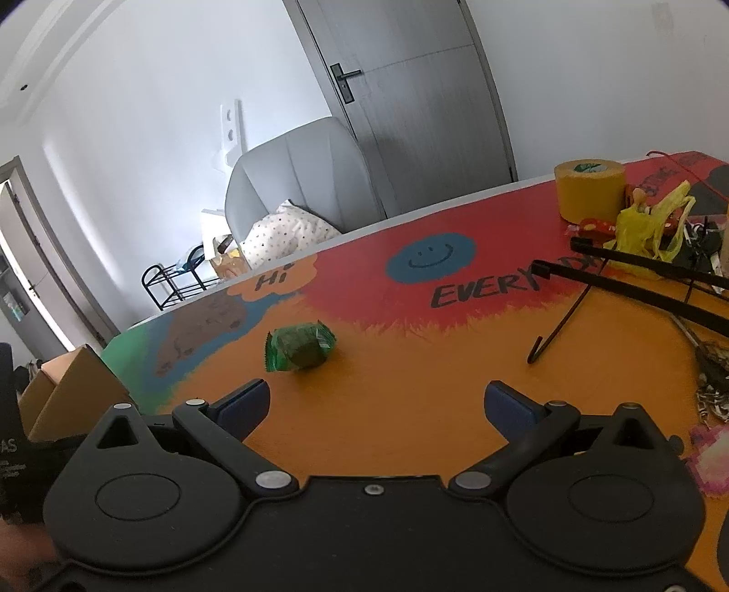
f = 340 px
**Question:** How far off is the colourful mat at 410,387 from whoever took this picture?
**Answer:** 22.1 cm

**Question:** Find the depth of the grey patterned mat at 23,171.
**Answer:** There isn't a grey patterned mat in this view.

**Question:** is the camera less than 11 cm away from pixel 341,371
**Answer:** no

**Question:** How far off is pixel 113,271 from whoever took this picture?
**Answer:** 221.7 cm

